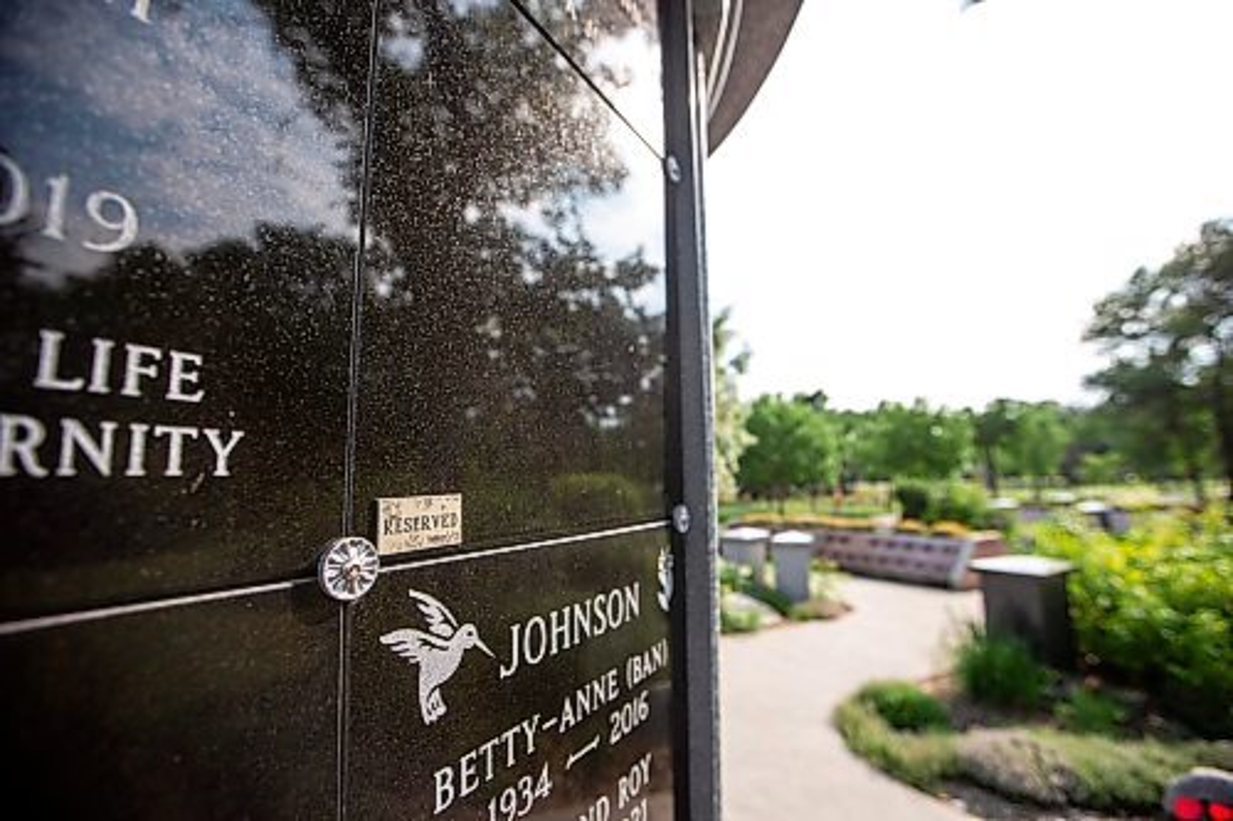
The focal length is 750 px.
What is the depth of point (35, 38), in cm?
34.3
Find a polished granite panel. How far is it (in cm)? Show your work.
Location: (519, 694)
Edges: (351, 733), (667, 642)
Span in pixels = √((667 - 351)² + (733 - 642)²) = 329 px
Physical span ≈ 22.0 cm
Distance from the camera = focal length · physical span / span in pixels = 750 · 22.0 / 329 = 50.2 cm
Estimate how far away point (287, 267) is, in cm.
40.0
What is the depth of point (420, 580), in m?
0.450
